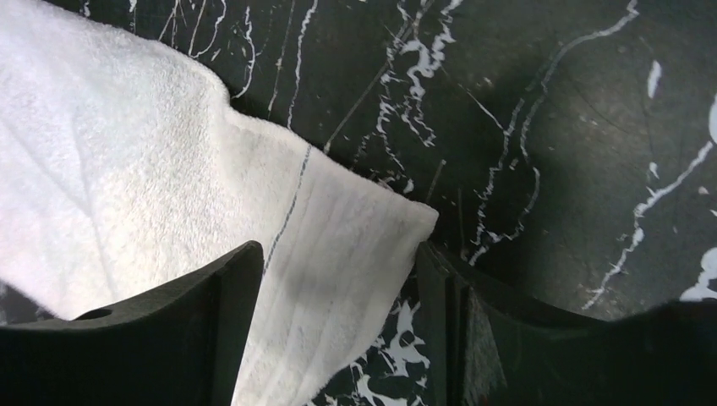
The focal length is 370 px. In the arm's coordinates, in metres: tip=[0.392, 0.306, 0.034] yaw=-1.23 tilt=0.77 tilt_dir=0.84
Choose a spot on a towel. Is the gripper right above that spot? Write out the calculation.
Towel: at (150, 178)
Going straight down, the gripper lands at: (351, 240)
Error right in the image: about -0.107 m
Error up in the image: about 0.023 m
Image right, in the arm's axes = (cos(yaw), sin(yaw)) = (cos(-1.23), sin(-1.23)) = (0.334, -0.942)
Image up, in the arm's axes = (-sin(yaw), cos(yaw)) = (0.942, 0.334)
Move = error right * image right + error up * image up = -0.107 * (0.334, -0.942) + 0.023 * (0.942, 0.334) = (-0.014, 0.108) m
New position = tip + move = (0.392, 0.306) + (-0.014, 0.108) = (0.378, 0.414) m
Length of the move = sqrt((-0.014)^2 + 0.108^2) = 0.109 m
Lined up (within 0.02 m)? 0.109 >= 0.02, so no
